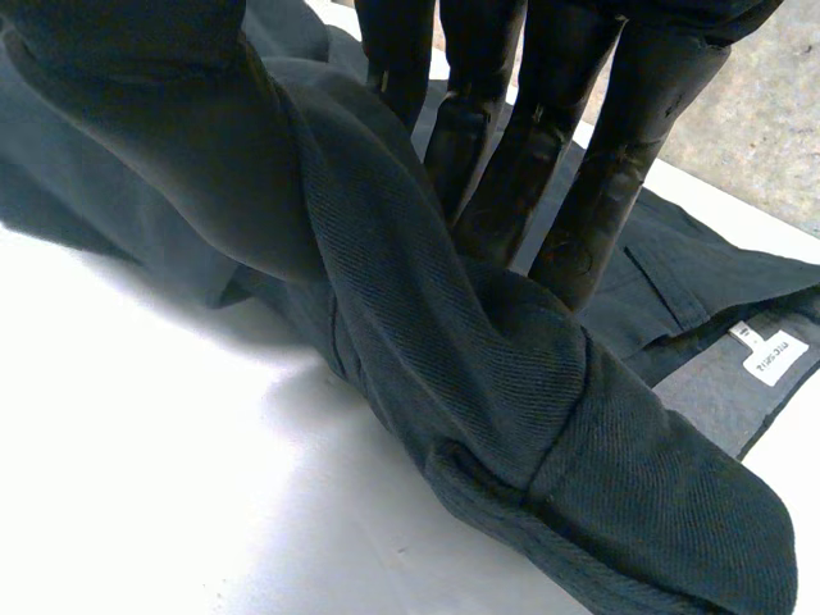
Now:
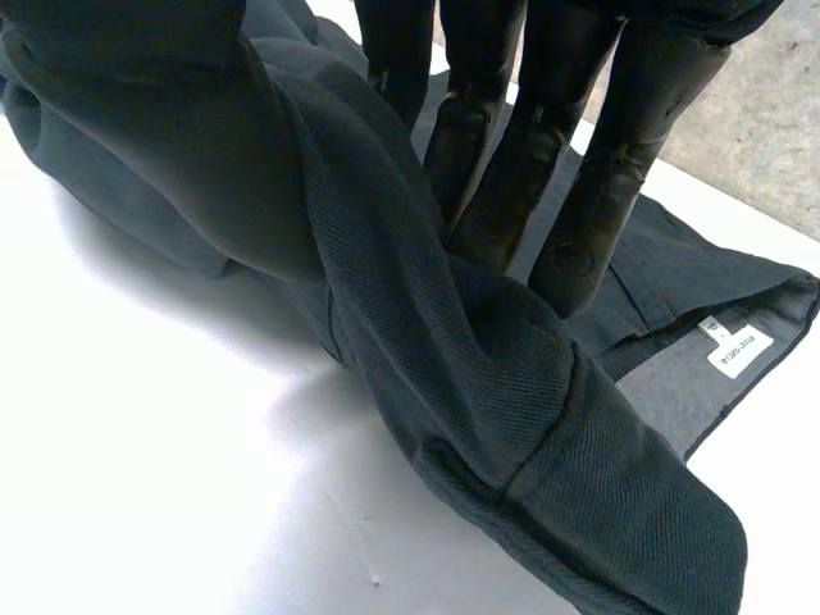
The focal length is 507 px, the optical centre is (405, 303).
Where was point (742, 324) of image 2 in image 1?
[774, 330]
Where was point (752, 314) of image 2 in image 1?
[783, 320]
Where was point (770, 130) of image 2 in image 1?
[785, 134]
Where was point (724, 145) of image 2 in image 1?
[737, 150]
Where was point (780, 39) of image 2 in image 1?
[795, 42]
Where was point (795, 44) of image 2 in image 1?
[810, 47]
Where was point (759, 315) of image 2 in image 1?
[790, 321]
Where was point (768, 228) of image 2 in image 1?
[785, 234]
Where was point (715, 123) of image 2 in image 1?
[728, 128]
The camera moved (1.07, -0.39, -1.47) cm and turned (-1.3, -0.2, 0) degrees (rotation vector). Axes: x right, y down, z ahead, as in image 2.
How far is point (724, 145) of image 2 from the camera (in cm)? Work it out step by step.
Match in image 1: (737, 150)
Lens distortion: small
With the camera's turn undone = (737, 150) rotated by (1.3, 0.2, 0) degrees = (742, 137)
Parallax in x = 742 - 724 = 18 px
Pixels from centre = 742 - 405 = 337 px
Depth = (focal length × move right - pixels from centre × move ahead) / parallax = (507 × 1.07 - 337 × (-1.47)) / 18 = (542.49 - (-495.39)) / 18 = 1037.88 / 18 = 57.7 cm
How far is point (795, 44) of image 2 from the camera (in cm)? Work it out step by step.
Match in image 1: (810, 47)
Lens distortion: small
With the camera's turn undone = (810, 47) rotated by (1.3, 0.2, 0) degrees = (818, 32)
Parallax in x = 818 - 795 = 23 px
Pixels from centre = 818 - 405 = 413 px
Depth = (focal length × move right - pixels from centre × move ahead) / parallax = (507 × 1.07 - 413 × (-1.47)) / 23 = (542.49 - (-607.11)) / 23 = 1149.6 / 23 = 50.0 cm
